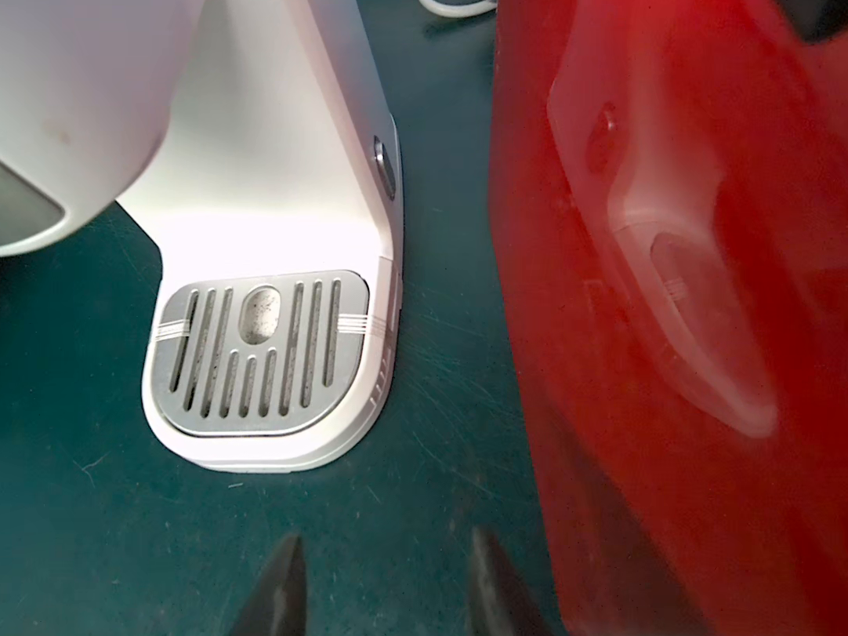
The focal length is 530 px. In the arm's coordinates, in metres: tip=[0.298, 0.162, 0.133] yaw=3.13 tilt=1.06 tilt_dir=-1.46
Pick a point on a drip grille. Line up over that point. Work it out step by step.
Drip grille: pixel (258, 355)
Going straight down, the gripper lands at: (444, 627)
Offset right in the image: about -0.074 m
Offset up in the image: about 0.097 m
Image right, in the arm's axes = (cos(yaw), sin(yaw)) = (cos(3.13), sin(3.13)) = (-1.000, 0.012)
Image up, in the arm's axes = (-sin(yaw), cos(yaw)) = (-0.012, -1.000)
Move = offset right * image right + offset up * image up = -0.074 * (-1.000, 0.012) + 0.097 * (-0.012, -1.000) = (0.073, -0.098) m
Target = tip + move = (0.298, 0.162) + (0.073, -0.098) = (0.371, 0.064) m
Distance to move = sqrt(0.073^2 + (-0.098)^2) = 0.122 m
Lined up before the move (within 0.02 m)? 0.122 >= 0.02, so no
